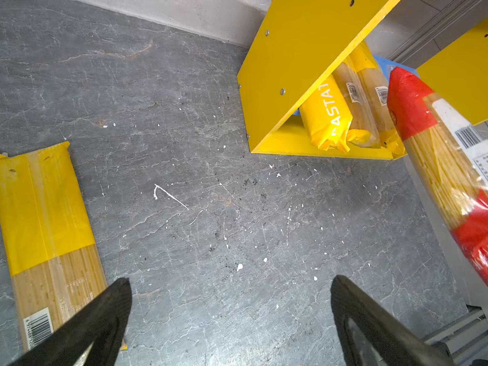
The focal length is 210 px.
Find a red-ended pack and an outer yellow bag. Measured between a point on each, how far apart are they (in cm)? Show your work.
Red-ended pack: pixel (473, 182), depth ~ 21.9 cm
Outer yellow bag: pixel (327, 117), depth ~ 28.8 cm
Gap across the image ~ 15.0 cm
Depth gap = 28.8 - 21.9 = 6.9 cm
Distance = sqrt(gap across the image**2 + depth gap**2) = sqrt(15.0**2 + 6.9**2) = 16.5 cm
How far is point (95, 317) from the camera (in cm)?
7.3
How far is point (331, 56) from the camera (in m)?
0.248
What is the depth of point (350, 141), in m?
0.317
